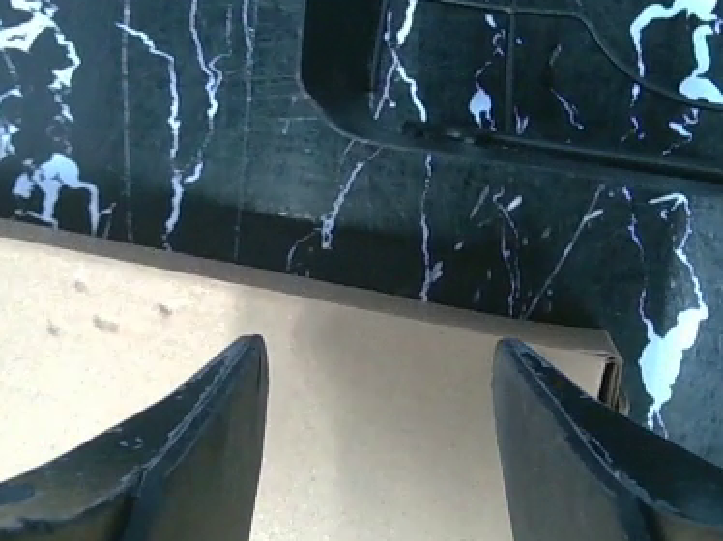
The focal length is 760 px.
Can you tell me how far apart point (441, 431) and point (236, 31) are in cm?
12.7

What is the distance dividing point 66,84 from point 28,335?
0.263 ft

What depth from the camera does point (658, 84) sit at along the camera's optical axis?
0.634 ft

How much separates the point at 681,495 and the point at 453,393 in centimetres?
11.3

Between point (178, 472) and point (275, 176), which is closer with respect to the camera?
point (178, 472)

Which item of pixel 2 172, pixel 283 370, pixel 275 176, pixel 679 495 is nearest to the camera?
pixel 679 495

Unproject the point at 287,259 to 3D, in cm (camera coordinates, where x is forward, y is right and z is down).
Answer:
(22.6, -2.2, -0.3)

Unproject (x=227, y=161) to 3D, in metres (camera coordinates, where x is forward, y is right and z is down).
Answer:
(0.227, -0.040, -0.033)

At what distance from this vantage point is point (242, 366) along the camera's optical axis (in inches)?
5.02

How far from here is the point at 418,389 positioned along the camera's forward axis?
188 millimetres

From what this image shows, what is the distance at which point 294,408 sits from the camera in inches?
7.73

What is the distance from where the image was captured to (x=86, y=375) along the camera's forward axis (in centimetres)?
20.9

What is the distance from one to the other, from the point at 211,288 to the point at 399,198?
58 mm

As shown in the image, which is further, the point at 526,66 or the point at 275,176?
the point at 275,176

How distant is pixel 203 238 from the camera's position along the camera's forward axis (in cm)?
23.2

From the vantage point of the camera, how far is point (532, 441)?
10.9 cm

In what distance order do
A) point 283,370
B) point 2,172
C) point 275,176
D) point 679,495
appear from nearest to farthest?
point 679,495
point 283,370
point 275,176
point 2,172

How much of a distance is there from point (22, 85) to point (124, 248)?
0.065 meters

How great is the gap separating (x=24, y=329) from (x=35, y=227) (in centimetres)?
4.3

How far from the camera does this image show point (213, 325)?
0.199 meters

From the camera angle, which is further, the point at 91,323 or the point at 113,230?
the point at 113,230

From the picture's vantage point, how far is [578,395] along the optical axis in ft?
0.362

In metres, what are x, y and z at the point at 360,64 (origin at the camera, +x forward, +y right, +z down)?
(0.213, 0.000, -0.058)
